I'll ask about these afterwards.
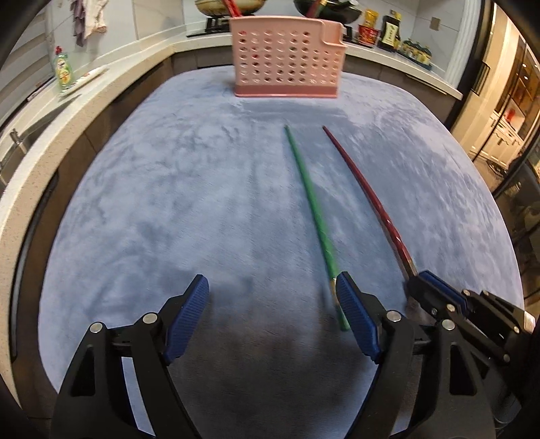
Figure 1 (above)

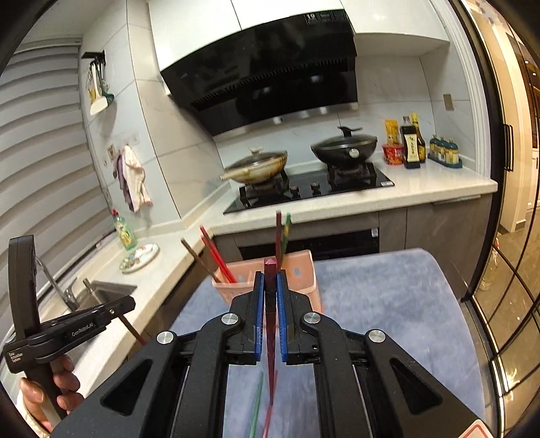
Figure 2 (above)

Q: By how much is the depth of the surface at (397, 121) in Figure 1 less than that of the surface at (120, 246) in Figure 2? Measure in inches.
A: 25.5 inches
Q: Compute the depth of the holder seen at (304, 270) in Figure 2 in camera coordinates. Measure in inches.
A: 15.3 inches
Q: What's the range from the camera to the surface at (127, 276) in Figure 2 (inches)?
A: 25.5 inches
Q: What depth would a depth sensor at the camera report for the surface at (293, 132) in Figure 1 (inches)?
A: 9.7 inches
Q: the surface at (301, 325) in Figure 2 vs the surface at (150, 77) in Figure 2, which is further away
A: the surface at (150, 77) in Figure 2
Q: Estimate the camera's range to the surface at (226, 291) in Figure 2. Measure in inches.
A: 14.7 inches
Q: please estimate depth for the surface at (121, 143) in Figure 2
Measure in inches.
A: 29.8 inches
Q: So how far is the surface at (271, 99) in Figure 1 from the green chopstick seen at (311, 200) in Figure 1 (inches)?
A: 8.4 inches
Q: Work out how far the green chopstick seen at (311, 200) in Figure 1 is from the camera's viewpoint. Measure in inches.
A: 7.3 inches
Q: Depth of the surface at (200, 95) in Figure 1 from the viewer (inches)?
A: 12.3 inches
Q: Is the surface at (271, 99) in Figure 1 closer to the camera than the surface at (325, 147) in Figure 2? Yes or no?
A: yes
